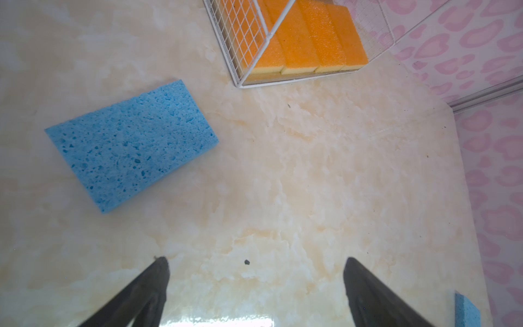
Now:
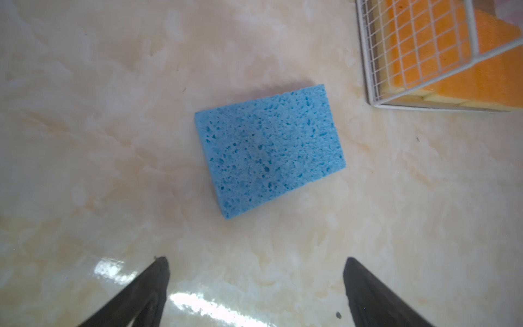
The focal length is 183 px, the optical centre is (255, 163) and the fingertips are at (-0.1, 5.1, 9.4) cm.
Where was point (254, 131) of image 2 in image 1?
[116, 132]
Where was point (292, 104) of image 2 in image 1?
[151, 101]
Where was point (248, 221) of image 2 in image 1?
[136, 210]
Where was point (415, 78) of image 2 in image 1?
[250, 59]
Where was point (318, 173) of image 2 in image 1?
[192, 153]
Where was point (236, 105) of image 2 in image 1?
[90, 114]
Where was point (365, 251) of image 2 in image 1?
[261, 204]
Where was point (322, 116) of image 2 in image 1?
[185, 106]
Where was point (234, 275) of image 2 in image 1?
[132, 260]
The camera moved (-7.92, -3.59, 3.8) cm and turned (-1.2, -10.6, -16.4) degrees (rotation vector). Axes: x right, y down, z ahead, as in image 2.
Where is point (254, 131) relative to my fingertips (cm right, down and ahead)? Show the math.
Match in image 1: (116, 132)
Lens distortion: small
Corrected for the turn = (116, 132) rotated by (1.2, 10.6, 16.4) degrees = (175, 102)
Disparity in x = 175 - 254 = -79 px
Pixels from centre = 175 - 255 = -80 px
Depth = (focal length × move right - pixels from centre × move ahead) / disparity = (183 × (-7.92) - (-80) × 3.8) / (-79) = (-1449.36 - (-304)) / (-79) = -1145.36 / (-79) = 14.5 cm
Right of the camera ≈ -0.1 cm
Down from the camera ≈ -2.3 cm
From the fingertips = (right, down, depth) - fingertips = (-0.1, -2.3, 14.5) - (-0.1, 5.1, 9.4) = (0.0, -7.4, 5.1) cm
Between the fingers? no
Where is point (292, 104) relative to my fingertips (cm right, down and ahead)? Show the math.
Match in image 1: (151, 101)
Lens distortion: small
Corrected for the turn = (151, 101) rotated by (1.2, 10.6, 16.4) degrees = (211, 81)
Disparity in x = 211 - 292 = -81 px
Pixels from centre = 211 - 255 = -44 px
Depth = (focal length × move right - pixels from centre × move ahead) / disparity = (183 × (-7.92) - (-44) × 3.8) / (-81) = (-1449.36 - (-167.2)) / (-81) = -1282.16 / (-81) = 15.8 cm
Right of the camera ≈ 3.2 cm
Down from the camera ≈ -4.8 cm
From the fingertips = (right, down, depth) - fingertips = (3.2, -4.8, 15.8) - (-0.1, 5.1, 9.4) = (3.3, -9.9, 6.4) cm
Between the fingers? no
